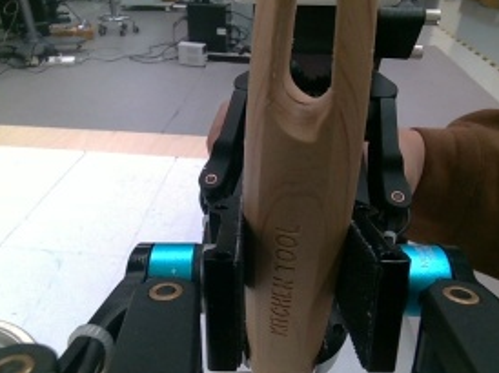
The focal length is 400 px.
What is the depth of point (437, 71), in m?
2.867
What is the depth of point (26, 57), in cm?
280.0
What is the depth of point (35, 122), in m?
2.036
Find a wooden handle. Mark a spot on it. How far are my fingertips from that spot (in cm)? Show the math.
Where the fingertips would meet: pixel (285, 237), depth ≈ 11.4 cm
Wooden handle: pixel (303, 130), depth ≈ 7.8 cm
Forward = object depth − fingertip depth = 7.8 − 11.4 = -3.6 cm
Right of the fingertips ≈ 0.1 cm
Down from the fingertips ≈ -2.3 cm
Total distance = √(forward² + right² + down²) = √((-3.6)² + 0.1² + (-2.3)²) = 4.3 cm
